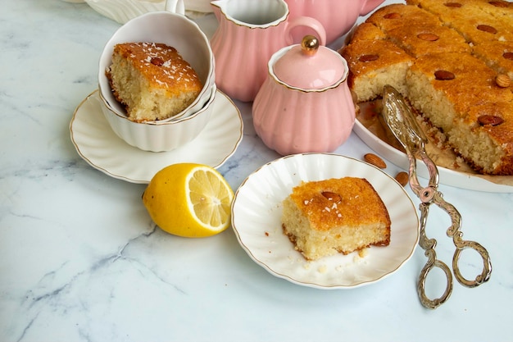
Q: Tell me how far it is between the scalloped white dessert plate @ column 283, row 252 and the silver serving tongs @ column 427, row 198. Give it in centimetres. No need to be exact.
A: about 13 centimeters
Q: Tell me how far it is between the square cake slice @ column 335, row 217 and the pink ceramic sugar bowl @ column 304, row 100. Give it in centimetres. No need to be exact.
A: about 11 centimeters
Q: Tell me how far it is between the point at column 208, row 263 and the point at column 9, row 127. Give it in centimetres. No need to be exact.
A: about 23 centimeters
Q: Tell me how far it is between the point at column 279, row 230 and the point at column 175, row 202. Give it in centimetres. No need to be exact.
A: about 9 centimeters
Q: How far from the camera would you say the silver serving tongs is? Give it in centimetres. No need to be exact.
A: about 66 centimeters
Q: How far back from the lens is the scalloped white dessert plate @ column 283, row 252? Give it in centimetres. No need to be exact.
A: about 62 centimeters
